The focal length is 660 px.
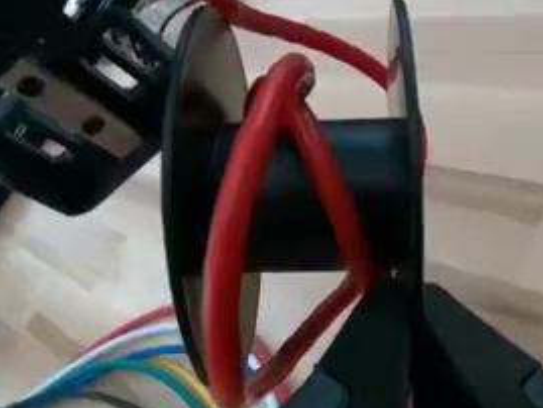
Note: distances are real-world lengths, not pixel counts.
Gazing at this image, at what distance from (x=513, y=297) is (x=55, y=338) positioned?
313 mm

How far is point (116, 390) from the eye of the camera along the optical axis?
372mm

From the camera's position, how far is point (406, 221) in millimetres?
106

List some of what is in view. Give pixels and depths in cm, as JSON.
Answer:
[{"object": "small black spool", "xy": [309, 202], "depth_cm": 11.0}]

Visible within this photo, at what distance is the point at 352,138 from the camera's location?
0.115m

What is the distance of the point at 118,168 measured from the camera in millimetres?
198

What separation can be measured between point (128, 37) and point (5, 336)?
1.237ft

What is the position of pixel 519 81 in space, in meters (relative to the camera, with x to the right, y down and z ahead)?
(0.114, -0.056, 0.287)

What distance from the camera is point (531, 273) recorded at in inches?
9.35

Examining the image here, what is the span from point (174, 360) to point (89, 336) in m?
0.094

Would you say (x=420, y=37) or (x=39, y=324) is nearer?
(x=420, y=37)

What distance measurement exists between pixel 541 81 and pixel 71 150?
199mm

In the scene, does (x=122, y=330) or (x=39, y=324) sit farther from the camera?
(x=39, y=324)

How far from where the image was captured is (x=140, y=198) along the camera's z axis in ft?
1.511

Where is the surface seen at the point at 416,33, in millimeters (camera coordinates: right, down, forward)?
(80, -94, 351)

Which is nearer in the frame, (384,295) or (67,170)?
(384,295)

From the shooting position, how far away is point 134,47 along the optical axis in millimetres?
176

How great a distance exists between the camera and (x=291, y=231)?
0.369 feet
